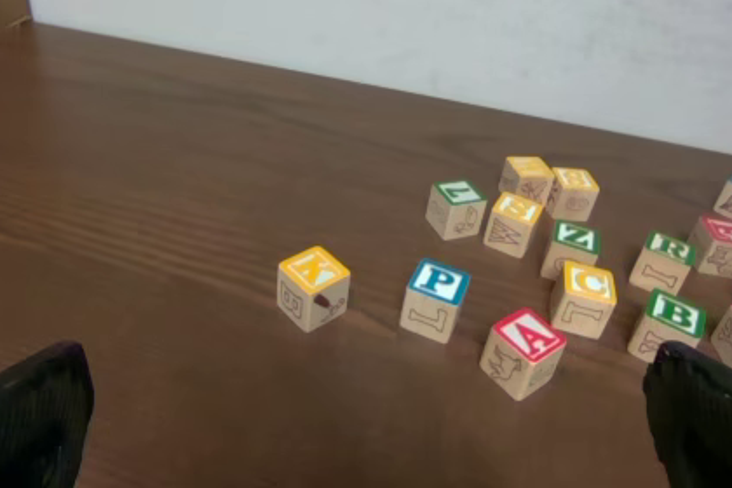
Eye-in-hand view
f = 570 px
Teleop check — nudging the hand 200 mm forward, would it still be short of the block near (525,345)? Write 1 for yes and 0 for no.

0

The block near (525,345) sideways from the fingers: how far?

82 mm to the right

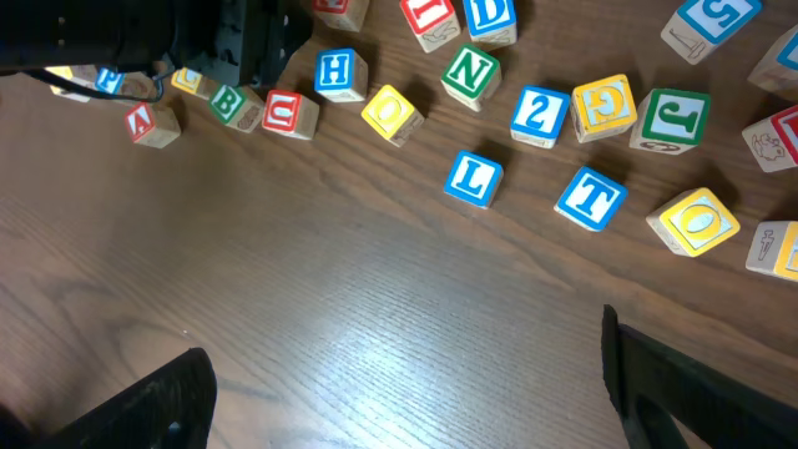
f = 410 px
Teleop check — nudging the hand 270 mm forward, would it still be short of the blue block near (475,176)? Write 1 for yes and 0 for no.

0

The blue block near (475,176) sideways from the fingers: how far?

52 mm to the right

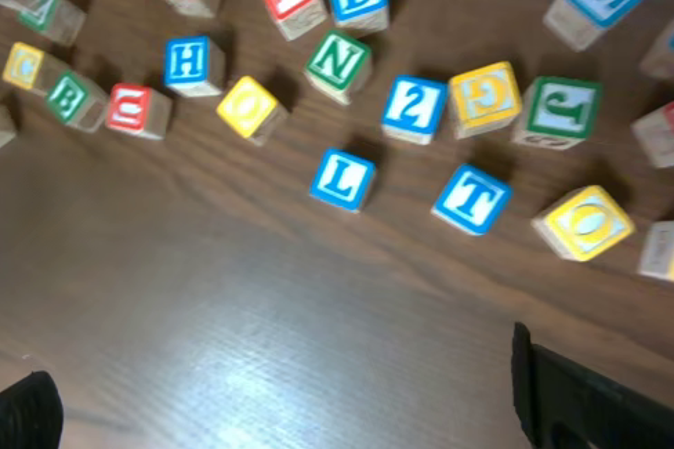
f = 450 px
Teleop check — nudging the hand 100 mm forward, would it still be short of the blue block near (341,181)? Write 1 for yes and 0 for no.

1

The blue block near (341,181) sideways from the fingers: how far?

40 mm to the right

